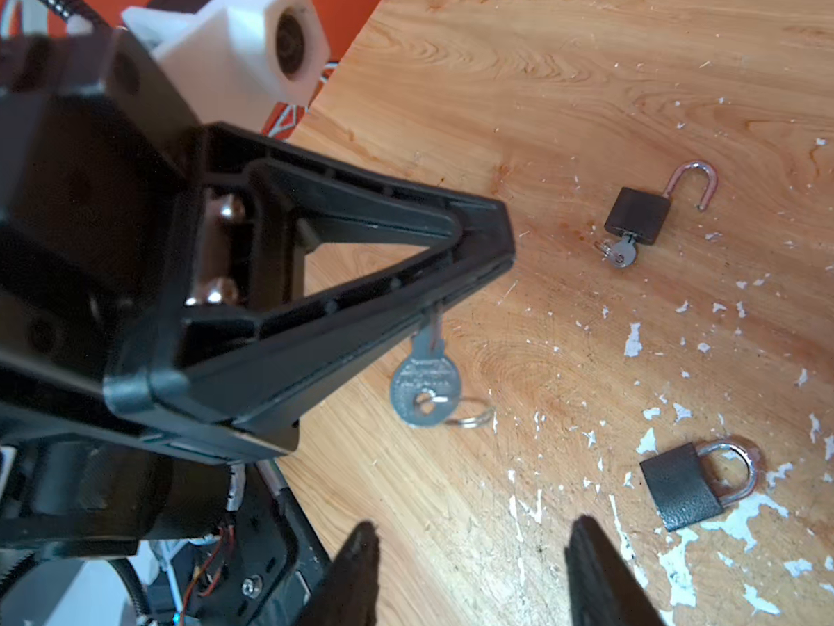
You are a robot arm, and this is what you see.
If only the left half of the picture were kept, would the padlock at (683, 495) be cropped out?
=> yes
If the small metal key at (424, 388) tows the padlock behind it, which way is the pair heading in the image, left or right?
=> left
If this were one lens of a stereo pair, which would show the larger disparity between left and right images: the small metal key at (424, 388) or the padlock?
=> the small metal key
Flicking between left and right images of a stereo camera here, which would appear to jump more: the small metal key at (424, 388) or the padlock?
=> the small metal key
